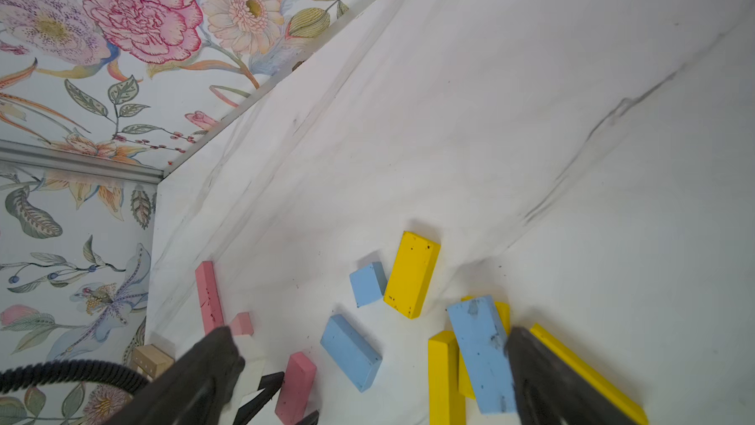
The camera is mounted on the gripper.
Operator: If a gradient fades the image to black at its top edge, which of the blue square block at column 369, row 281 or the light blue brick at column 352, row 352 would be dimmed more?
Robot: the blue square block
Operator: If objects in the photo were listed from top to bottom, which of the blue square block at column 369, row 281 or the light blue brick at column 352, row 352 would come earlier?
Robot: the blue square block
